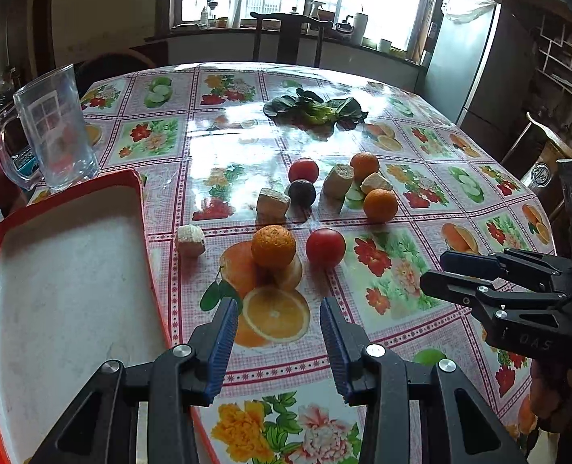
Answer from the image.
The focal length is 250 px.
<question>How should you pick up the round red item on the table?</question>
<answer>Close your fingers gently around its sides so that it doesn't get bruised or roll away.</answer>
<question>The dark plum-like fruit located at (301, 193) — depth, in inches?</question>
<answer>9.3 inches.</answer>
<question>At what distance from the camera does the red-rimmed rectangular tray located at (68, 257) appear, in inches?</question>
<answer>6.4 inches.</answer>
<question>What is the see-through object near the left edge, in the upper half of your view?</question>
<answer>A clear glass mug</answer>
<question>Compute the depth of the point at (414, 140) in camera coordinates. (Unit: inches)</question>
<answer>15.8 inches.</answer>
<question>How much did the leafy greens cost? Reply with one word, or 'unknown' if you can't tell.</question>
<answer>Unknown</answer>
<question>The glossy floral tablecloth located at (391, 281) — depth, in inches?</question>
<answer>8.0 inches.</answer>
